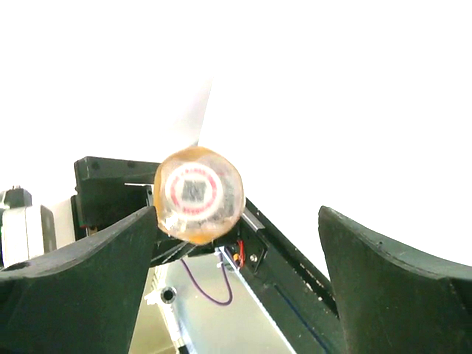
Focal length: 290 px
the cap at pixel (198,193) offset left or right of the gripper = left: 2.5 centimeters
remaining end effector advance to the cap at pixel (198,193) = 2.9 centimeters
